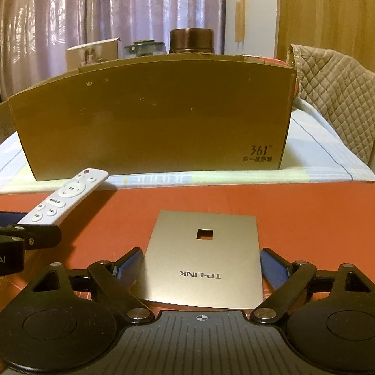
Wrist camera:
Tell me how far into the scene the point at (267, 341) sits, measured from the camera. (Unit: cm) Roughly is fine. 4
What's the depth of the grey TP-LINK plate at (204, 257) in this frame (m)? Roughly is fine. 0.13
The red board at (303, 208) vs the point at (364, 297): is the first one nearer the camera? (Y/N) N
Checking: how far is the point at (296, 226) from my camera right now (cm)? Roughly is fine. 18
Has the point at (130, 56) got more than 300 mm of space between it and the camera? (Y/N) Y
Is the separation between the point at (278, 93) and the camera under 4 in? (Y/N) N
